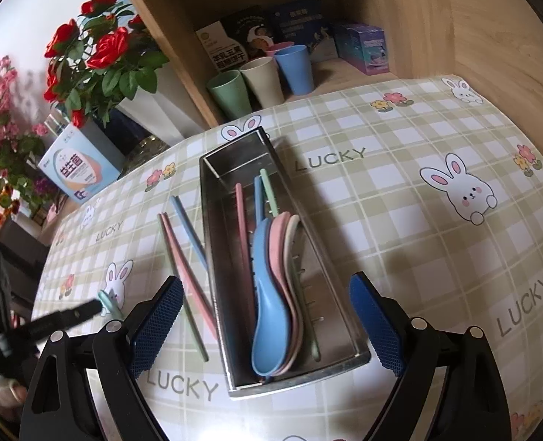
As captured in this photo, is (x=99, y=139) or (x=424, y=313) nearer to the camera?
(x=424, y=313)

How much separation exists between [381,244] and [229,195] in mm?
191

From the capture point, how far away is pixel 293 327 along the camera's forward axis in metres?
0.15

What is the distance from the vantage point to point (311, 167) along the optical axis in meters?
0.27

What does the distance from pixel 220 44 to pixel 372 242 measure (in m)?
0.54

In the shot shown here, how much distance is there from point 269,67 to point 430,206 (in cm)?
37.1

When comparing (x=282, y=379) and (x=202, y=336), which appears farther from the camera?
(x=202, y=336)

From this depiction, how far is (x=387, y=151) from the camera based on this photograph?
9.68 inches

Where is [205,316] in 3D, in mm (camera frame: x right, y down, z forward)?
(-63, 93, 199)

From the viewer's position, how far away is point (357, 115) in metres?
0.30

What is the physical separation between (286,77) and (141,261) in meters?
0.44

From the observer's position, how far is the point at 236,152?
0.992 ft

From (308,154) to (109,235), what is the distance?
0.38 metres

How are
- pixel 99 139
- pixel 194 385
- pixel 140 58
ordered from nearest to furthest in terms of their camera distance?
pixel 194 385 → pixel 140 58 → pixel 99 139

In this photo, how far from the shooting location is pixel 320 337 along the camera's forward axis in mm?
162

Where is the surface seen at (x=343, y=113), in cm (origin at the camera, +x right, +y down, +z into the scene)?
(11.3, -16.6, 31.7)

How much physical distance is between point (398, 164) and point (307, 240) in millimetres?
141

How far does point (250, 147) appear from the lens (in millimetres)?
302

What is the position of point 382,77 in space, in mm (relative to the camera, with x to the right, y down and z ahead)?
(253, -319, 395)

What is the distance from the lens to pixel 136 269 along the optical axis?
27.5 cm

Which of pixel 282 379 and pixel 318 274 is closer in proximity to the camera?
pixel 282 379

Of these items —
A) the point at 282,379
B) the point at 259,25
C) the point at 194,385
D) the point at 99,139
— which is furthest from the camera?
the point at 99,139

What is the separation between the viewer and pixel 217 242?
218 mm
